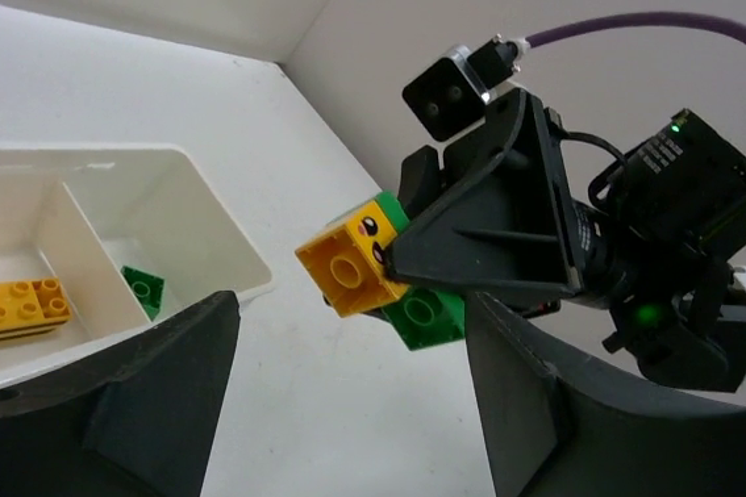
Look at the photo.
Q1. If you faced the camera, which of your ears, left or right, would be farther from the yellow lego at (x=16, y=308)?
A1. left

Q2. Right or left: which direction should I push the white tray at (x=73, y=213) to widen its gap from the photo's centre line?
A2. left

Q3. If a robot told to pick up whichever of the yellow lego at (x=16, y=308) or the green brick at (x=429, y=318) is on the right grabbed the wrong one, which did it grab?
A3. the yellow lego

Q4. If both were identical tools, which would look smaller to this wrist camera, the yellow lego at (x=16, y=308) or the green brick at (x=429, y=318)?
A4. the yellow lego

Q5. With view-space z negative in front of the camera, would the green brick at (x=429, y=318) or the yellow lego at (x=16, y=308) have a z of smaller magnitude? Answer the green brick at (x=429, y=318) or the yellow lego at (x=16, y=308).
A5. the green brick

